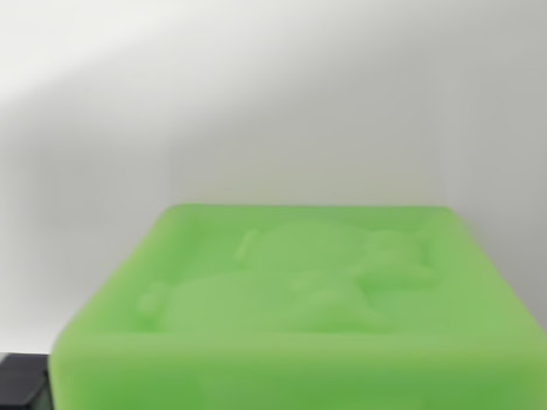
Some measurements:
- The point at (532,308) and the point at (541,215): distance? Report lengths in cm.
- About 1.9 centimeters.
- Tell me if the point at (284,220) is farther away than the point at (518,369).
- Yes.
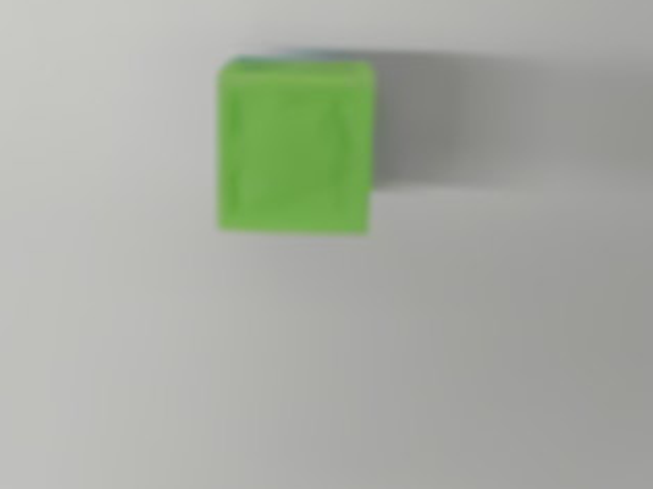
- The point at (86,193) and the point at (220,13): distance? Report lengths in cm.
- About 10.0 centimeters.
